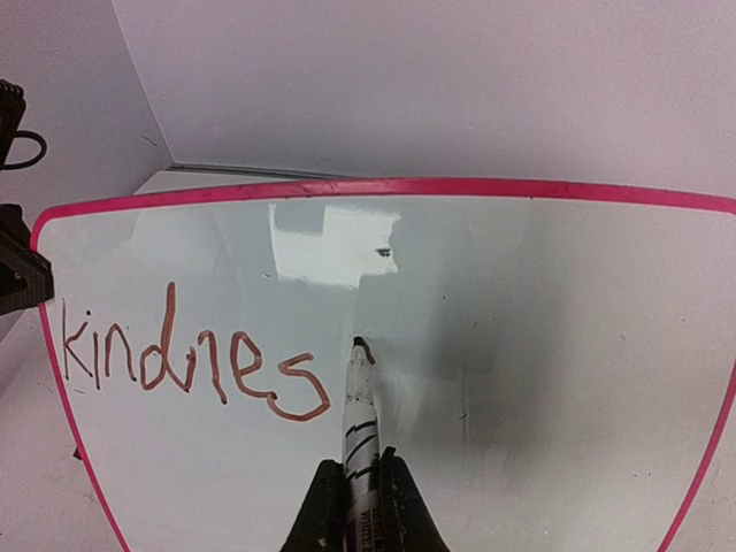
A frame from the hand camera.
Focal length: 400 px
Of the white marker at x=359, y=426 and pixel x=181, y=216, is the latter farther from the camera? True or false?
True
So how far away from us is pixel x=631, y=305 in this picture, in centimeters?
Pixel x=631, y=305 sits about 12.0 cm away.
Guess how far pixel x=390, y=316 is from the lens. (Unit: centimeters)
Roughly 13.7 cm from the viewpoint.
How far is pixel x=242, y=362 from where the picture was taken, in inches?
About 6.0 in from the camera.
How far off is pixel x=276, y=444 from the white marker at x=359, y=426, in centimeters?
Around 7.2 cm.
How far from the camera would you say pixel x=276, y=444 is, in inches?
Pixel x=276, y=444 sits about 6.2 in away.
